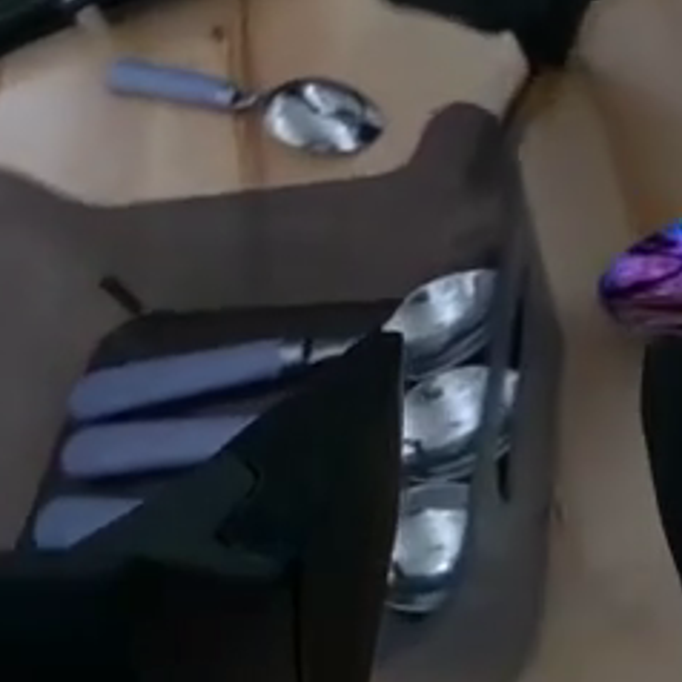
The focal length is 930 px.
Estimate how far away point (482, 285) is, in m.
0.273
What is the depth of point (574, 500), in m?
0.250
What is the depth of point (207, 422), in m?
0.294
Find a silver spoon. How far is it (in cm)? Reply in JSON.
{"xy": [434, 505], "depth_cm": 23.7}
